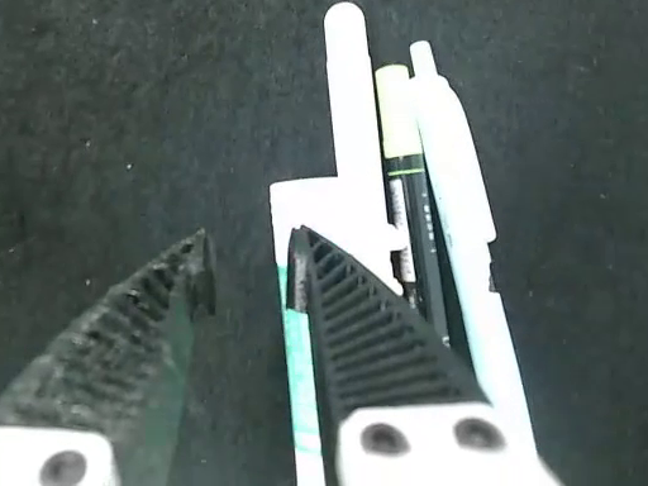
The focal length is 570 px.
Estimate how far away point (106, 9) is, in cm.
17.1
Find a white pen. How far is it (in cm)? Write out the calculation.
Position in the image: (460, 191)
Opposite edges: (447, 250), (493, 240)
Span in pixels = sqrt((493 - 447)**2 + (250 - 240)**2) = 47 px
True span ~ 1.3 cm
Distance = focal length * true span / span in pixels = 570 * 1.3 / 47 = 15.8 cm
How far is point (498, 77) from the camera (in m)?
0.173
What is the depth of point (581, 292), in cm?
16.7
